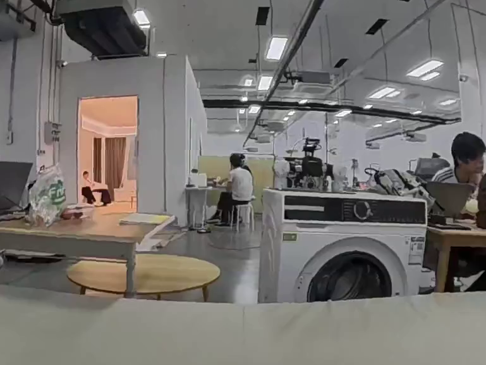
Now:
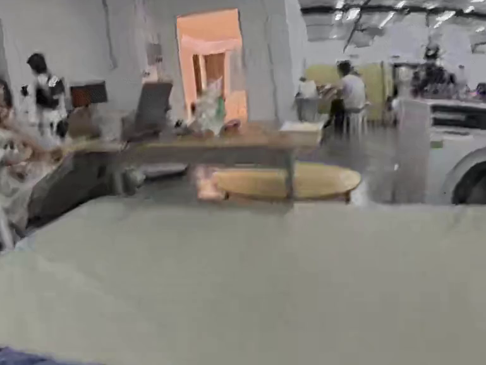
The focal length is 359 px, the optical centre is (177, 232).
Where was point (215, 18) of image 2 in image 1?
[117, 103]
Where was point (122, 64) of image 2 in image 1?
[19, 139]
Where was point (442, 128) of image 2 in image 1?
[296, 220]
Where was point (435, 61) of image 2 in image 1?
[314, 153]
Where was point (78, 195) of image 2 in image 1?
out of view
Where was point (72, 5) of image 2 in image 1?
out of view
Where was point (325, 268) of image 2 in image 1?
out of view
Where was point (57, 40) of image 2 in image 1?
out of view
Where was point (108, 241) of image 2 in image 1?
out of view
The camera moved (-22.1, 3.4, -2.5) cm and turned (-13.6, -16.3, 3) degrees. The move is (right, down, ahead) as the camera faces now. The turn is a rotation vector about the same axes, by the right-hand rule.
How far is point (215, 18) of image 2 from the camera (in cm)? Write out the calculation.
Same point in image 1: (117, 103)
Lens distortion: too large to triangulate
Depth ≈ 555.2 cm
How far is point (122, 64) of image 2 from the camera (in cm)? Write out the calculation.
Same point in image 1: (19, 139)
Lens distortion: too large to triangulate
Depth ≈ 556.7 cm
